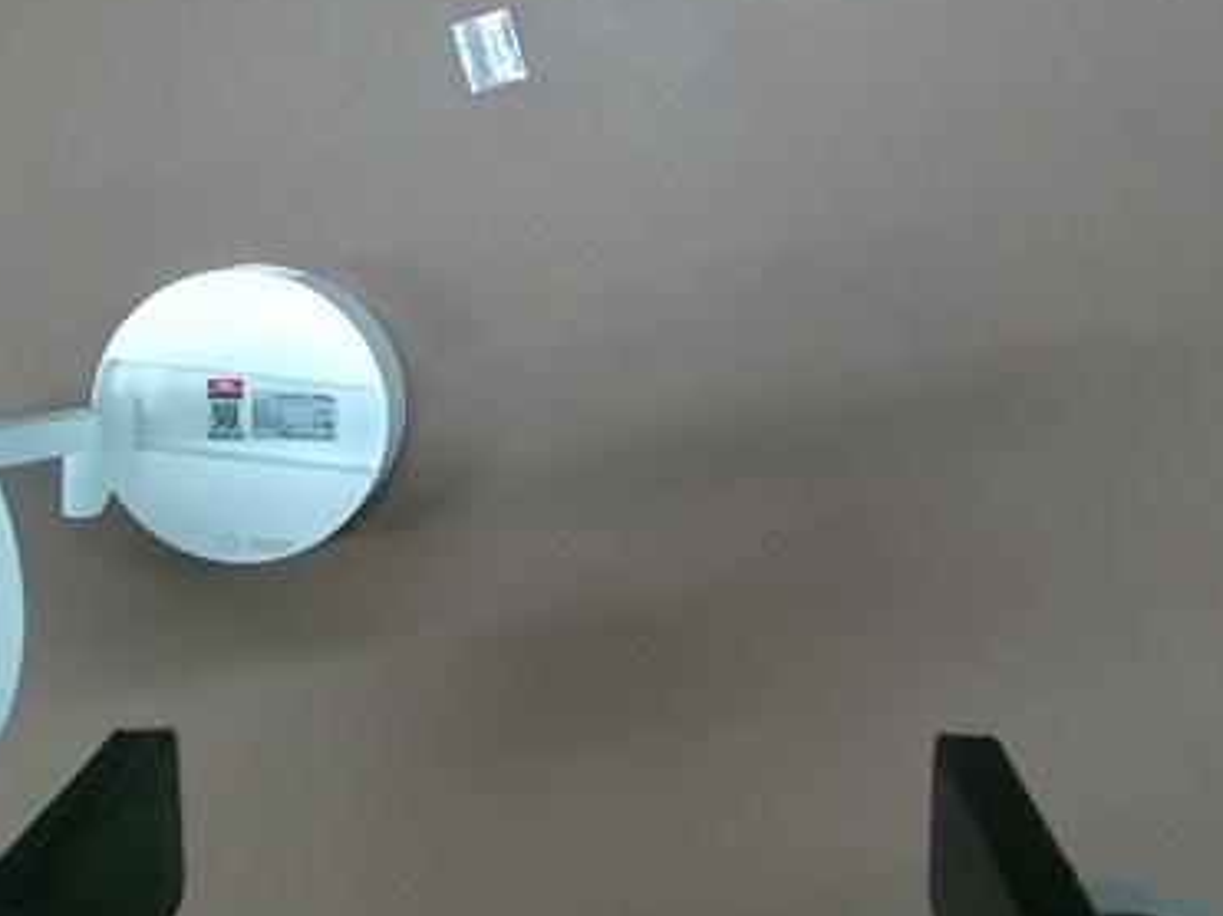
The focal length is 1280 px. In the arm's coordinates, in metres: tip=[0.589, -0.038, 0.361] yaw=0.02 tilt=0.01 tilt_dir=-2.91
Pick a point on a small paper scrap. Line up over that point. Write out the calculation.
Small paper scrap: pixel (486, 37)
Going straight down, the gripper lands at: (624, 350)
Offset right in the picture ≈ -0.054 m
Offset up in the picture ≈ 0.131 m
Picture right, in the arm's axes = (cos(yaw), sin(yaw)) = (cos(0.02), sin(0.02)) = (1.000, 0.020)
Picture up, in the arm's axes = (-sin(yaw), cos(yaw)) = (-0.020, 1.000)
Move = offset right × picture right + offset up × picture up = -0.054 × (1.000, 0.020) + 0.131 × (-0.020, 1.000) = (-0.057, 0.130) m
Target = tip + move = (0.589, -0.038) + (-0.057, 0.130) = (0.532, 0.092) m
Length of the move = √((-0.057)² + 0.130²) = 0.142 m
Lined up already (within 0.02 m)? 0.142 ≥ 0.02, so no
